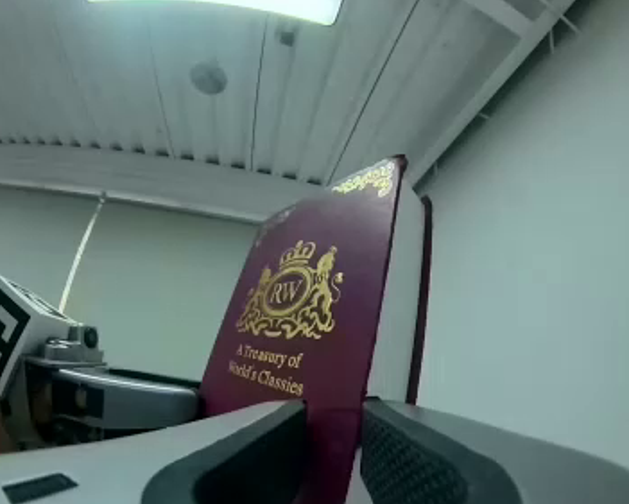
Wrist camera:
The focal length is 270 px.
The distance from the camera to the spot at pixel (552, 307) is 85.9 centimetres.
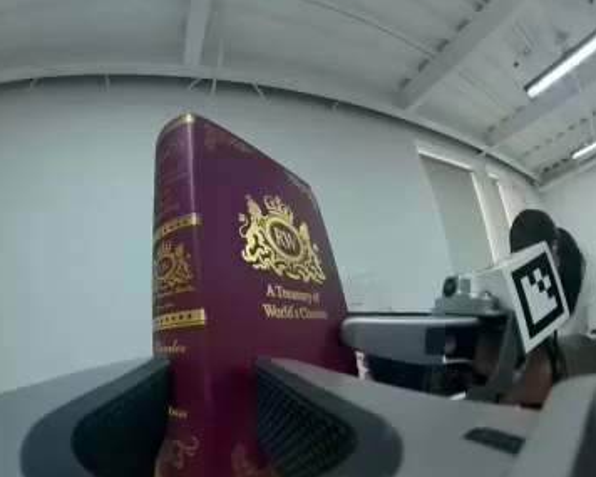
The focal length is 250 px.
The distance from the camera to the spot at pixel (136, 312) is 98.5 centimetres.
